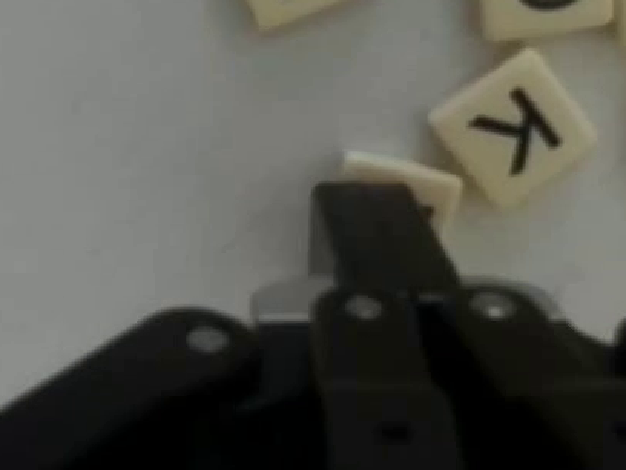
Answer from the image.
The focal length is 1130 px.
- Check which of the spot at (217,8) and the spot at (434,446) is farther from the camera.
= spot at (217,8)
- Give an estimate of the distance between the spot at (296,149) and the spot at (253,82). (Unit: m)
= 0.013
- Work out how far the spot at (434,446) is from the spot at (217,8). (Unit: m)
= 0.085
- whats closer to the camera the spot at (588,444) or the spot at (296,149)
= spot at (588,444)
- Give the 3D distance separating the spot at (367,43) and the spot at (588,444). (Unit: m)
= 0.083
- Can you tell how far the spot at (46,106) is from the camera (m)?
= 0.167
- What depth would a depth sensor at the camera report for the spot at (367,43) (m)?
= 0.169
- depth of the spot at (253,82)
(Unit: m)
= 0.169
